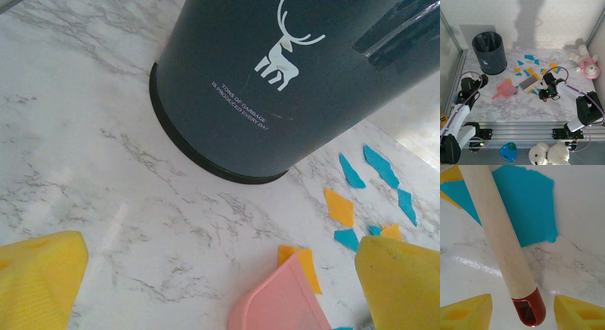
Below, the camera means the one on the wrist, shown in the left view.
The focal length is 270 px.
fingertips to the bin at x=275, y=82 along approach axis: 14.2 cm.
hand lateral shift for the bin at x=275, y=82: Right by 4.0 cm.
